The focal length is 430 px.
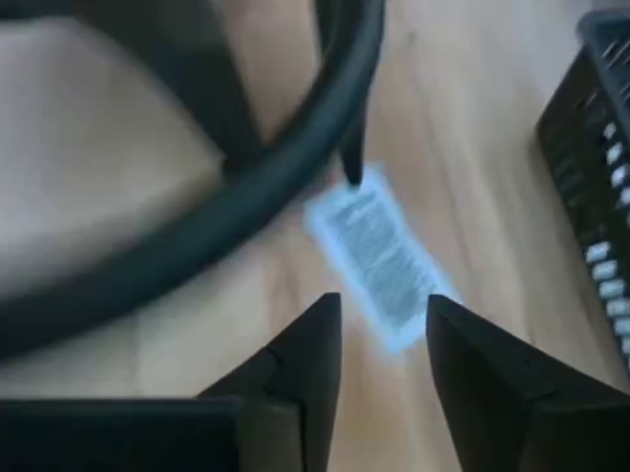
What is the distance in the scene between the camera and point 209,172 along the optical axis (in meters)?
0.156

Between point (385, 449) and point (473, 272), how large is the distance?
6.9cm

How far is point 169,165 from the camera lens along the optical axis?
0.155 meters

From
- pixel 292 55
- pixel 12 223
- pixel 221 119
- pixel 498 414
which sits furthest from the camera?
pixel 292 55

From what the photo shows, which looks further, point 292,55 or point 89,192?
point 292,55

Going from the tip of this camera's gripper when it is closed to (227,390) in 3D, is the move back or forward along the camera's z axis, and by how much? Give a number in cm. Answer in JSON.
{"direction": "back", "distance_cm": 4.7}

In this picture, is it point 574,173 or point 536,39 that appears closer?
point 574,173

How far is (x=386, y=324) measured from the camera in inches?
5.82

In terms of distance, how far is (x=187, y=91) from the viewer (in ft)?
0.385

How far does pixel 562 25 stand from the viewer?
0.191m

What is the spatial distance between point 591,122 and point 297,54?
11.1 centimetres

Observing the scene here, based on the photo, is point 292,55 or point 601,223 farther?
point 292,55

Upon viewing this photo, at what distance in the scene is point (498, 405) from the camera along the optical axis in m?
0.065

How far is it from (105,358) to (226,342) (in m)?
0.037

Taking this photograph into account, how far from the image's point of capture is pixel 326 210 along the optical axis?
0.156 metres

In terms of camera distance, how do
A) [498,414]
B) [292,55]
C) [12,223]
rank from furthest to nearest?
[292,55]
[12,223]
[498,414]

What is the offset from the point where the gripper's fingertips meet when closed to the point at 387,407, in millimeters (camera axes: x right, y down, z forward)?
(7, 38, 33)

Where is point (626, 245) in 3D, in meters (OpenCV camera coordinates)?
(0.100, 0.003, 0.130)

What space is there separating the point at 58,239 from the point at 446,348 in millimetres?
127

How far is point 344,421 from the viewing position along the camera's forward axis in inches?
5.45

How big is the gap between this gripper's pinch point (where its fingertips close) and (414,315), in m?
0.046

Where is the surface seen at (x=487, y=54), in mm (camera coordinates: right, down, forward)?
(76, -80, 182)

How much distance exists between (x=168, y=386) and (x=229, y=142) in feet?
0.256

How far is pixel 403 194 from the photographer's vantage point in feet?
0.528

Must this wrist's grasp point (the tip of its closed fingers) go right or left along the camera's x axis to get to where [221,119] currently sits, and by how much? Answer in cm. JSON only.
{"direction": "left", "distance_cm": 4.4}

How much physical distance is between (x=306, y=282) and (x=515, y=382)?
0.308 ft

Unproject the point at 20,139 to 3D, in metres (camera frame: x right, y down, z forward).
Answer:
(-0.101, -0.033, 0.152)
